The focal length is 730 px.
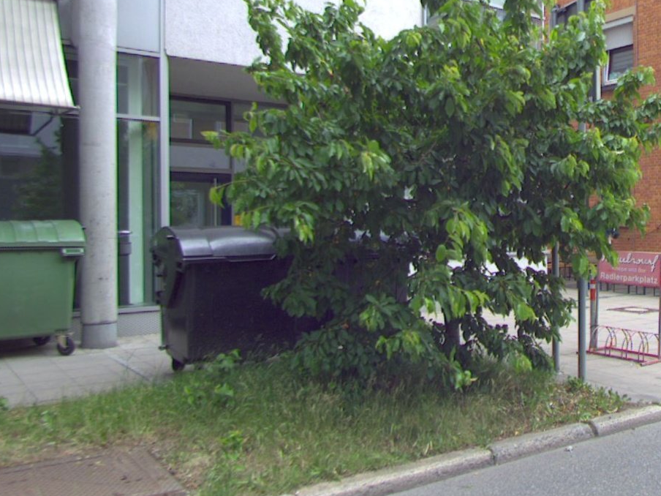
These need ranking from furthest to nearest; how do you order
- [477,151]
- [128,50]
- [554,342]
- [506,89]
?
1. [128,50]
2. [554,342]
3. [477,151]
4. [506,89]

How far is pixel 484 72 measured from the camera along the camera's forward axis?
17.1ft

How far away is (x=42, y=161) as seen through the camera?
14254 millimetres

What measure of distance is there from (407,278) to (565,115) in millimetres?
2030

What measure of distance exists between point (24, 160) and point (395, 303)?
35.6ft

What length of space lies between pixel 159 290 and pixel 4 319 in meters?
2.02

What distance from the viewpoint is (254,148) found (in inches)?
202

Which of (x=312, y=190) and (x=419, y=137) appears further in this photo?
(x=419, y=137)

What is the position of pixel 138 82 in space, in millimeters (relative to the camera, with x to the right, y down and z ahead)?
(-2576, -2201, 10559)

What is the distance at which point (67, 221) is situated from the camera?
8.90m

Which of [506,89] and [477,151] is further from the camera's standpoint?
[477,151]

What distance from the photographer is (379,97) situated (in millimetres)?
5303

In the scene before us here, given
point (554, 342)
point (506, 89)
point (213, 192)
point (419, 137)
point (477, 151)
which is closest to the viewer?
point (506, 89)

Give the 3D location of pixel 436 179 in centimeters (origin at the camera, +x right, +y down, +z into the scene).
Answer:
(79, -49, 535)

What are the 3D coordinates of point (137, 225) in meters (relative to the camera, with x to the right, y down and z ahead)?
(-2.57, -0.31, 10.58)

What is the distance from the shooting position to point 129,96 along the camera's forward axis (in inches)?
413

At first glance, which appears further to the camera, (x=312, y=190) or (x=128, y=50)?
(x=128, y=50)

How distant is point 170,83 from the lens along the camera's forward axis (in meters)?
12.4

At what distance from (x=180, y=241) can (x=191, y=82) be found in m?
6.01

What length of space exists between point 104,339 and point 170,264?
2.51m

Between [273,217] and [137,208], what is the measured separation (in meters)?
5.89

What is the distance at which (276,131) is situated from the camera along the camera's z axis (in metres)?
5.16

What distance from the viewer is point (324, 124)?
17.8 ft
